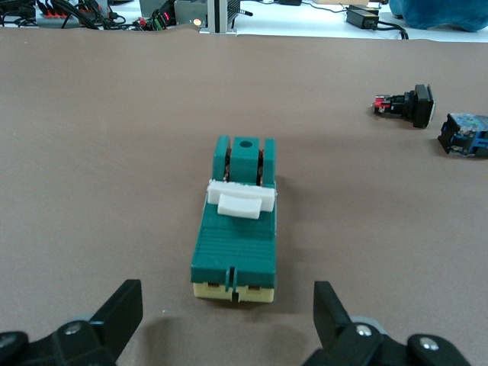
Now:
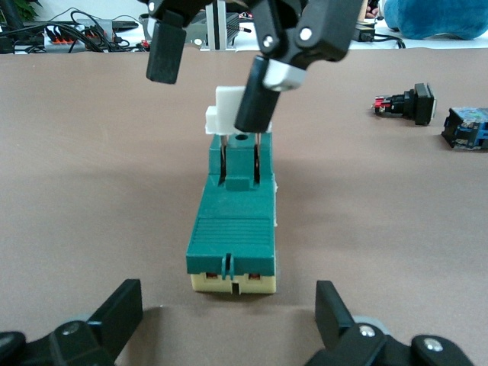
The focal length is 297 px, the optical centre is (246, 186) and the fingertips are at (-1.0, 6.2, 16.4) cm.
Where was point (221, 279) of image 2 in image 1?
[223, 289]
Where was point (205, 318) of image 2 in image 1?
[206, 324]
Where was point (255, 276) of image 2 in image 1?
[255, 287]
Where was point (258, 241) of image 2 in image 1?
[260, 255]
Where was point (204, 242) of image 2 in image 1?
[208, 253]
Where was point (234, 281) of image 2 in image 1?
[235, 291]
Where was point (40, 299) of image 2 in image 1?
[44, 300]
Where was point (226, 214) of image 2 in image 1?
[229, 225]
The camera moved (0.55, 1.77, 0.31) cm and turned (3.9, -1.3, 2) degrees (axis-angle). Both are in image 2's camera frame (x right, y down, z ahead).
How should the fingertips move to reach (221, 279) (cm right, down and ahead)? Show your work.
In image 1: (223, 289)
Lens distortion: small
Without the rotation = (223, 289) rotated by (-3.9, 1.3, -2) degrees = (233, 313)
Parallax in y = 313 - 279 = 34 px
Pixels from centre = 313 - 186 = 127 px
Depth = (focal length × move down - pixels from centre × move ahead) / parallax = (297 × 1.77 - 127 × 0.31) / 34 = (525.69 - 39.37) / 34 = 486.32 / 34 = 14.3 cm
Right of the camera = (x - centre x) × depth / focal length = (221 - 246) × 14.3 / 297 = -1.2 cm
Down from the camera = (y - centre y) × depth / focal length = (279 - 186) × 14.3 / 297 = 4.5 cm
From the fingertips = (right, down, depth) - fingertips = (-1.2, 4.5, 14.3) - (-1.0, 6.2, 16.4) = (-0.2, -1.7, -2.1) cm
Would the fingertips close on that exact spot? no
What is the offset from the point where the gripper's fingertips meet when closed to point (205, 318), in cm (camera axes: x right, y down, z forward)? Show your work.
In image 1: (206, 324)
Lens distortion: small
Without the rotation = (206, 324) rotated by (-3.9, 1.3, -2) degrees = (217, 350)
Parallax in y = 350 - 318 = 32 px
Pixels from centre = 350 - 186 = 164 px
Depth = (focal length × move down - pixels from centre × move ahead) / parallax = (297 × 1.77 - 164 × 0.31) / 32 = (525.69 - 50.84) / 32 = 474.85 / 32 = 14.8 cm
Right of the camera = (x - centre x) × depth / focal length = (205 - 246) × 14.8 / 297 = -2.0 cm
Down from the camera = (y - centre y) × depth / focal length = (318 - 186) × 14.8 / 297 = 6.6 cm
From the fingertips = (right, down, depth) - fingertips = (-2.0, 6.6, 14.8) - (-1.0, 6.2, 16.4) = (-1.0, 0.4, -1.6) cm
Would the fingertips close on that exact spot? yes
